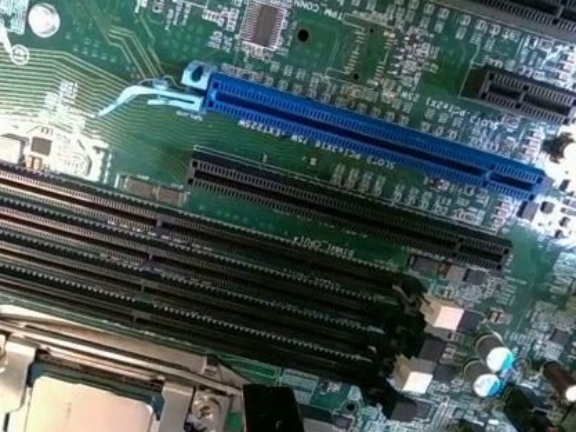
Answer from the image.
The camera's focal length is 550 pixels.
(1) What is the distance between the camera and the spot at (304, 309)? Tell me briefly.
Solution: The spot at (304, 309) sits about 161 millimetres away.
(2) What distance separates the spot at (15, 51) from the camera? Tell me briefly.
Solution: Maybe 136 millimetres.
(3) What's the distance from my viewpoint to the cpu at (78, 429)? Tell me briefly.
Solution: Roughly 161 millimetres from the viewpoint.
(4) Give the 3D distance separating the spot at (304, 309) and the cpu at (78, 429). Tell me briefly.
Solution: Somewhere around 80 millimetres.
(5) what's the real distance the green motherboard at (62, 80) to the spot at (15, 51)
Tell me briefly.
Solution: That's roughly 14 millimetres.
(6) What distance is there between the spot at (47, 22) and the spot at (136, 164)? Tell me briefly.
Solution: Around 42 millimetres, point to point.
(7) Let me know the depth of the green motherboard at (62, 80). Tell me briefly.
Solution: Its depth is about 139 millimetres.
